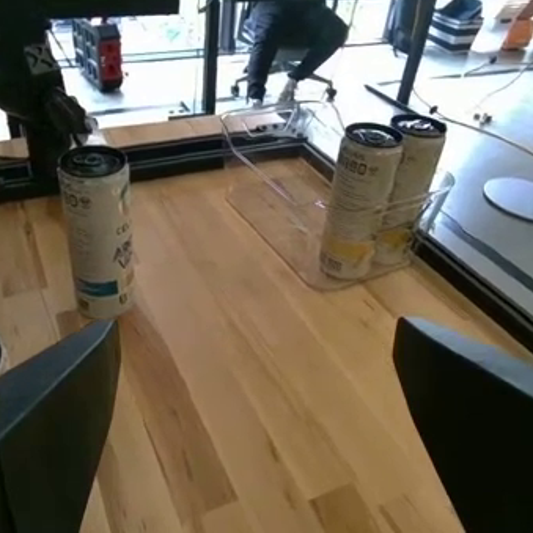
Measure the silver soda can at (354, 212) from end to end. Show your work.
True size ≈ 16.0 cm
Edge pixels: (339, 276), (377, 124)
Size in the image = √((377 - 339)² + (276 - 124)²) = 157 px
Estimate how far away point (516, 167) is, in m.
2.806
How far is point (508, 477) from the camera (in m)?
0.072
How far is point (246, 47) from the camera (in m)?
3.248
